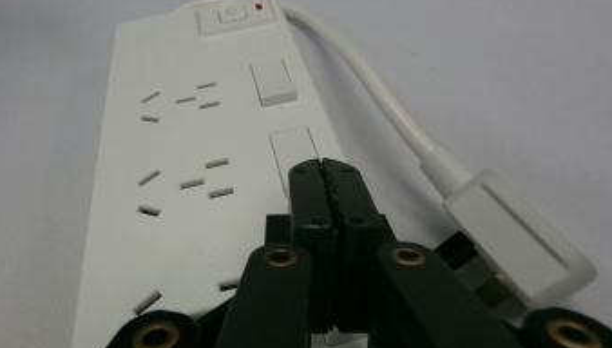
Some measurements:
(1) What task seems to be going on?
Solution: The gripper seems to be reaching for a switch on the power strip.
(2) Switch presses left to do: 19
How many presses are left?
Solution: There are 19 switch presses left.
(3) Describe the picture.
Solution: A black gripper is held over a white power strip with switches, with its cord and plug lying beside it on a pale surface.
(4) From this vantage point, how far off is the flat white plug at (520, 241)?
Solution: approx. 9.6 cm
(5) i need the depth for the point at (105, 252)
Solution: approx. 10.9 cm
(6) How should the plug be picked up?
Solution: Grip its body, not the cord.
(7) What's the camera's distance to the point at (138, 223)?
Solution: approx. 11.5 cm
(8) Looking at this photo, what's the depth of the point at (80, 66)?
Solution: approx. 21.5 cm
